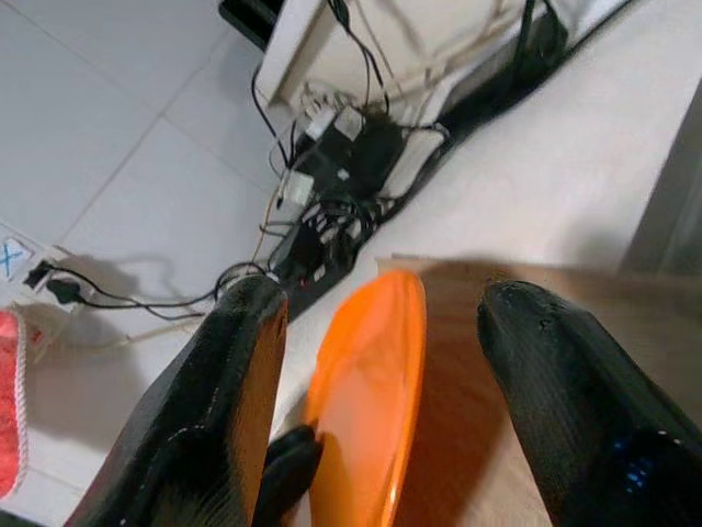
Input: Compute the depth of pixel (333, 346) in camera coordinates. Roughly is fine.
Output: About 0.34 m
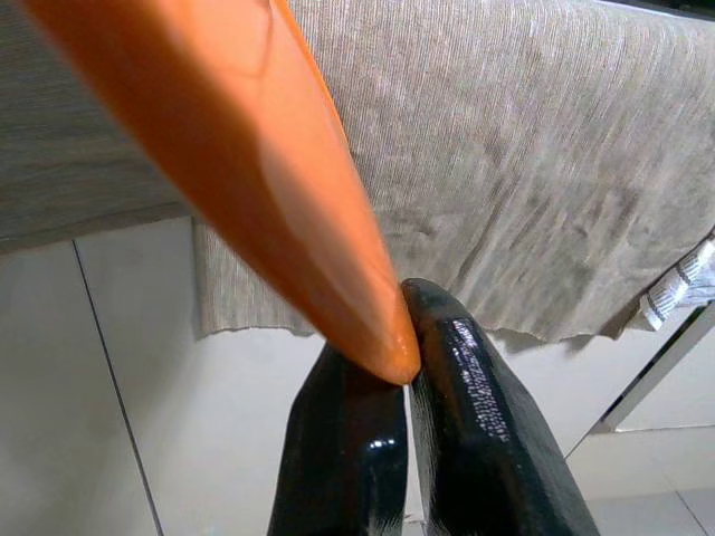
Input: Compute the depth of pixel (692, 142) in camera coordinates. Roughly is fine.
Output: About 0.29 m
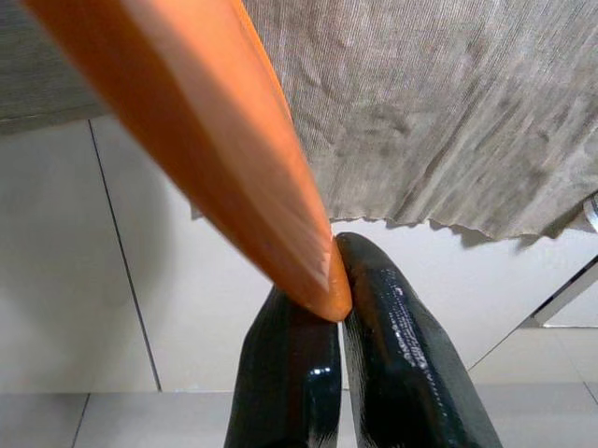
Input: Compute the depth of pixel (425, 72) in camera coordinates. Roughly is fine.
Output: About 0.24 m
